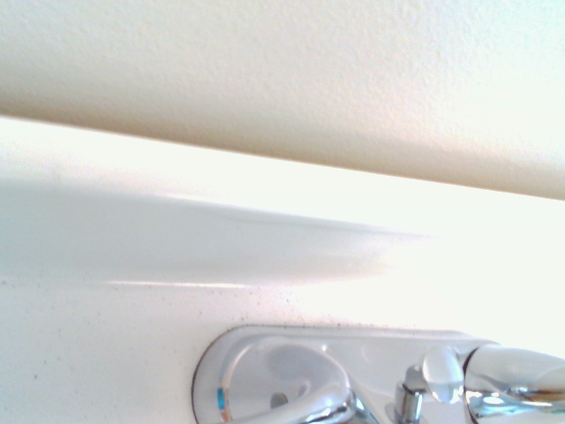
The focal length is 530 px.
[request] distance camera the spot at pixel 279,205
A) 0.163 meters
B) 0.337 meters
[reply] A
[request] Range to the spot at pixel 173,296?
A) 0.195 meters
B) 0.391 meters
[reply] A
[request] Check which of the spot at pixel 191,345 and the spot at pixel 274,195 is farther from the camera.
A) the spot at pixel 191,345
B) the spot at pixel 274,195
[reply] A
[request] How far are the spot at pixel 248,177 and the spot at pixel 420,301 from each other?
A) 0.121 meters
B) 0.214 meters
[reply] A
